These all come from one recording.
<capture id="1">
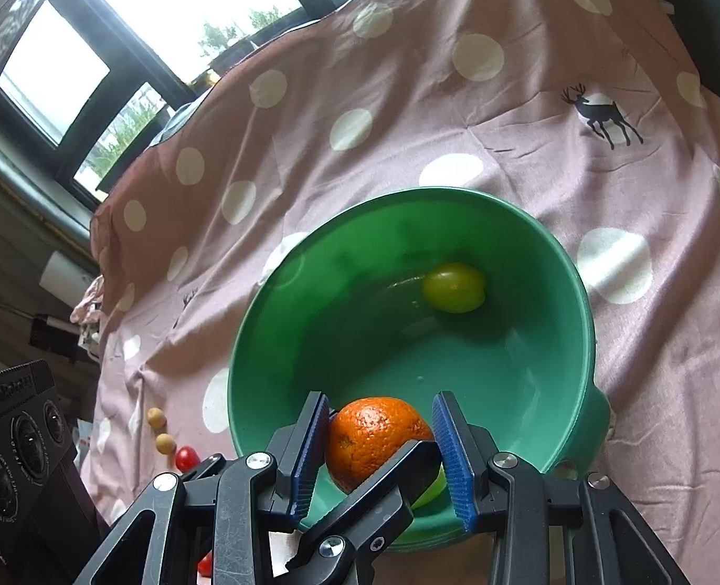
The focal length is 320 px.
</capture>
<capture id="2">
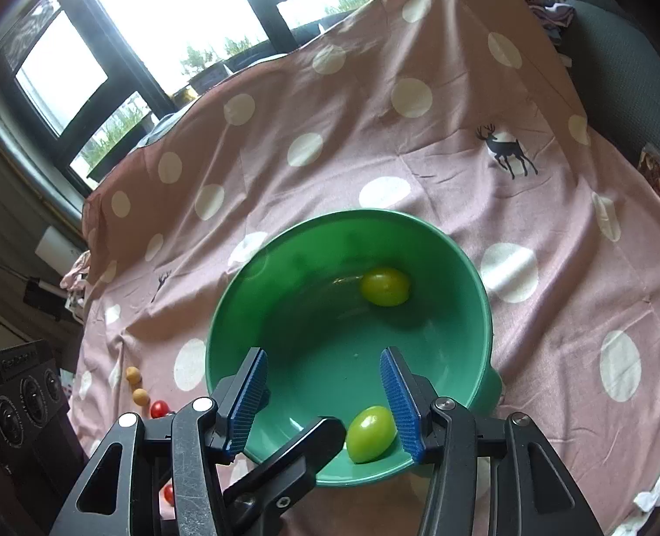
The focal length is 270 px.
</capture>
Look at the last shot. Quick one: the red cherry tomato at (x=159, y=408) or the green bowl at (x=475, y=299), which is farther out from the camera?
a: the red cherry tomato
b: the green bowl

a

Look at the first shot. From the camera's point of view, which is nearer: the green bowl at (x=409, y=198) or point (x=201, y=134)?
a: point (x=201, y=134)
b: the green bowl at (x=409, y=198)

b

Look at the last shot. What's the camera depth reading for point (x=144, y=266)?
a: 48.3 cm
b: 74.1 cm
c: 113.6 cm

a

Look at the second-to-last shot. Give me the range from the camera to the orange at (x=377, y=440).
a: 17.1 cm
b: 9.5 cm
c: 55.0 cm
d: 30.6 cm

b

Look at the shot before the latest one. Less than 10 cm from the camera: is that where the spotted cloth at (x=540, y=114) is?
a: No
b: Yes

a

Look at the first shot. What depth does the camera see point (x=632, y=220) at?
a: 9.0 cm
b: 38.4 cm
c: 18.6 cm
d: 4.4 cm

c

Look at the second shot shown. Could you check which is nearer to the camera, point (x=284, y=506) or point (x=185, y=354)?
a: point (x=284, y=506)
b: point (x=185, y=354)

a

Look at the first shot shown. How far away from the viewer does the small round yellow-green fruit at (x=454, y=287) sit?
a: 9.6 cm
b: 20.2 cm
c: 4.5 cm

b

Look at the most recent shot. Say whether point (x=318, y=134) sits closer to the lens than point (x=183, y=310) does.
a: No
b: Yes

a

